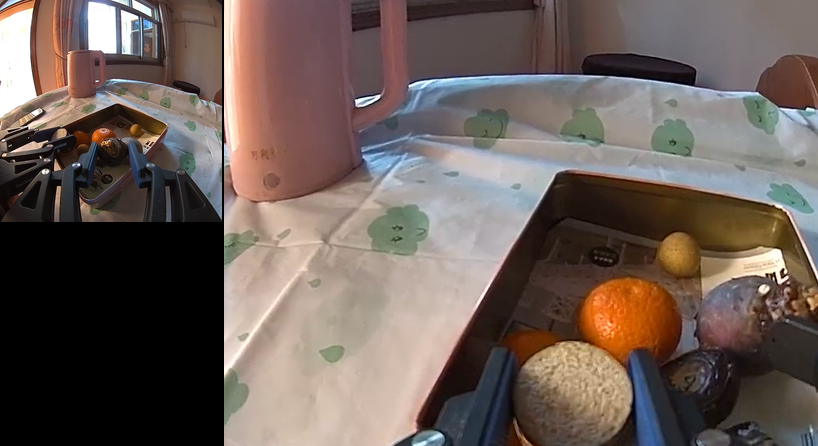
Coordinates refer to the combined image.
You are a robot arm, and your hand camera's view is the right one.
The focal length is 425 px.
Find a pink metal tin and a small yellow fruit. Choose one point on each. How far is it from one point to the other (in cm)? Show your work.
Pink metal tin: at (652, 194), depth ≈ 25.7 cm
Small yellow fruit: at (678, 253), depth ≈ 23.7 cm
Offset across the image ≈ 3.8 cm
Depth offset = 25.7 - 23.7 = 2.0 cm
Total distance = sqrt(offset across the image^2 + depth offset^2) = sqrt(3.8^2 + 2.0^2) = 4.3 cm
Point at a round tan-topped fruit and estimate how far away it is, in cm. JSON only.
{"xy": [573, 396], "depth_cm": 10.4}
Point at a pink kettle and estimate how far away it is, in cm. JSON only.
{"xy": [304, 76], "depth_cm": 28.1}
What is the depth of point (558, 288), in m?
0.233
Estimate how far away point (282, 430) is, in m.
0.138
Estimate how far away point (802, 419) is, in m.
0.159
